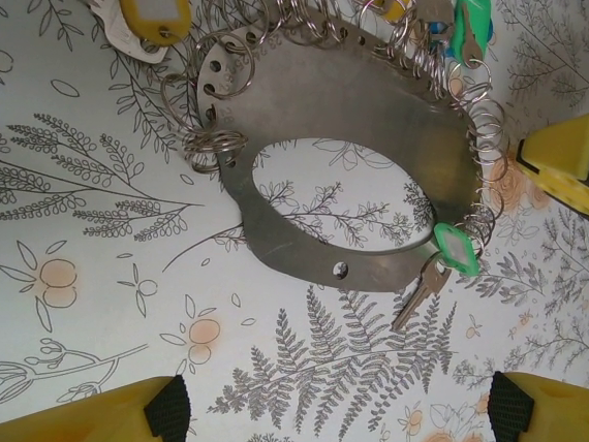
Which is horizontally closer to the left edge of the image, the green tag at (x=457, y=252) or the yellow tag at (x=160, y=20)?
the yellow tag

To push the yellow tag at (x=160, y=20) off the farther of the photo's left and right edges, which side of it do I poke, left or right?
left

